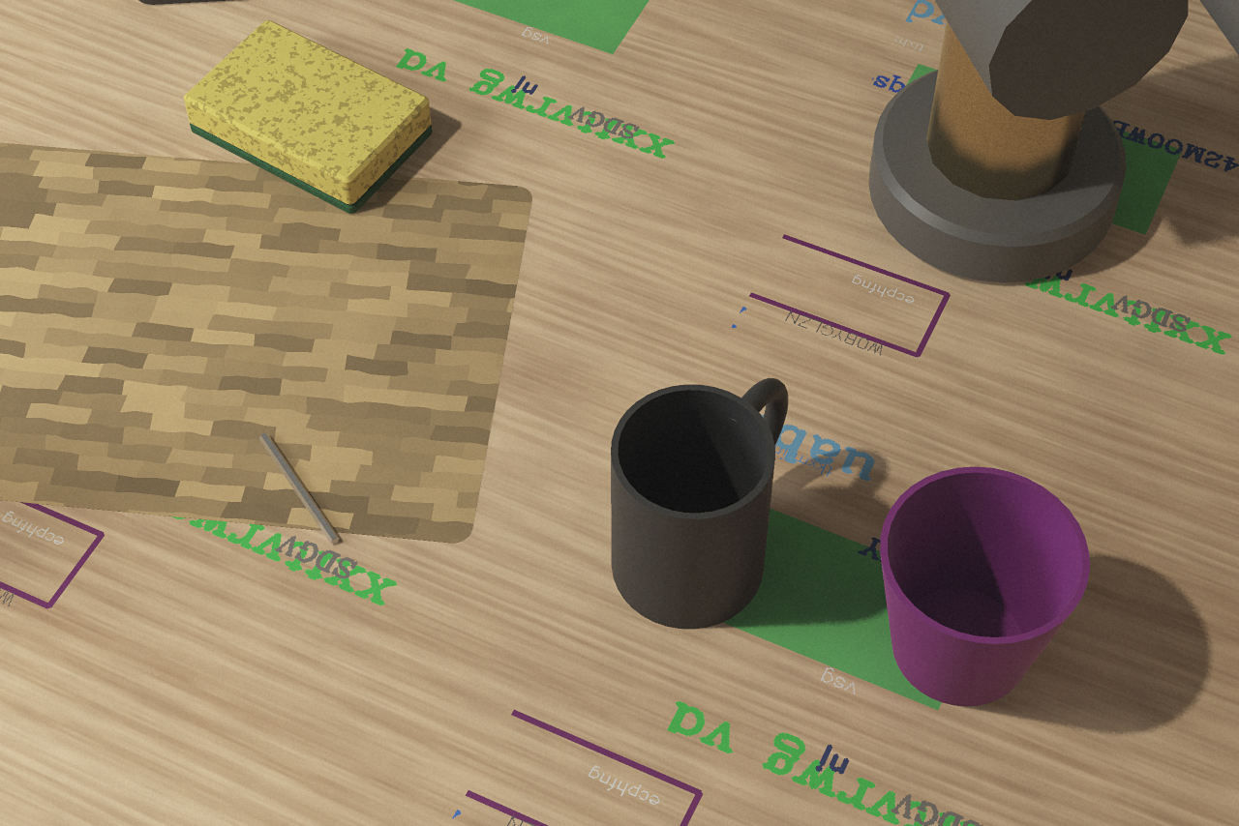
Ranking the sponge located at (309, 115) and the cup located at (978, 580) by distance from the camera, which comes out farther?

sponge

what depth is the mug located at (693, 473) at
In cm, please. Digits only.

94.4

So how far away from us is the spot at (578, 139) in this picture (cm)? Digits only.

109.9

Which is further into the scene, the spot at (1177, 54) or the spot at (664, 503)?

spot at (1177, 54)

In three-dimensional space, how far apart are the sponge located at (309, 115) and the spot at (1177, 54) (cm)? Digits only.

46.5

